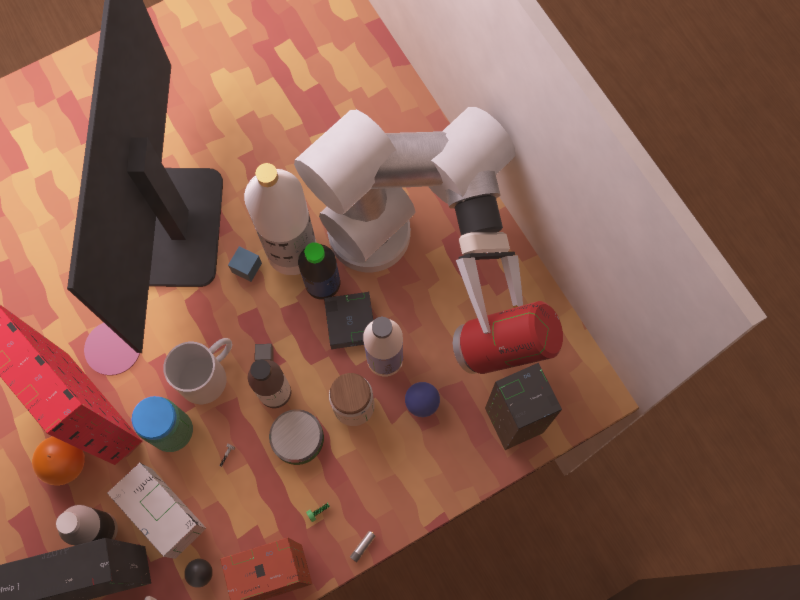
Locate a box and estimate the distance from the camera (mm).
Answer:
(60, 393), 1240 mm

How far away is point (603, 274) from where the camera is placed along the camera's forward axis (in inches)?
54.17

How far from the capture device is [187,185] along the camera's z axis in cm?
164.7

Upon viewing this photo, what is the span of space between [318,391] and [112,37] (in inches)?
24.69

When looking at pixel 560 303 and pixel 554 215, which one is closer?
pixel 554 215

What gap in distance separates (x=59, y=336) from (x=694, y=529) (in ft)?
5.012

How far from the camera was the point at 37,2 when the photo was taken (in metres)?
2.722

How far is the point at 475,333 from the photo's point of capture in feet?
4.661

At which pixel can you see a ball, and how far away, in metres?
[198, 573], 1.415 metres

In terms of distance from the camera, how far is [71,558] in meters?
1.266

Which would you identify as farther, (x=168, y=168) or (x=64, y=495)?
(x=168, y=168)

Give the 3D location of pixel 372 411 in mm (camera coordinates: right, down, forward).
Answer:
(-44, 179, 1509)

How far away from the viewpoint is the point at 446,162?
1.401 m

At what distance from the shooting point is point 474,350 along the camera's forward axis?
4.656 ft

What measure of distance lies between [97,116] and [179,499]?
0.611m

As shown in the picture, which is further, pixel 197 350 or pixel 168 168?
pixel 168 168

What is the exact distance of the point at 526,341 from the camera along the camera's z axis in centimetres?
136.0

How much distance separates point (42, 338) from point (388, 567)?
1.120 m

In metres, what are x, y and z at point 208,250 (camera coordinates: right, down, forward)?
(-0.328, -0.085, 1.609)
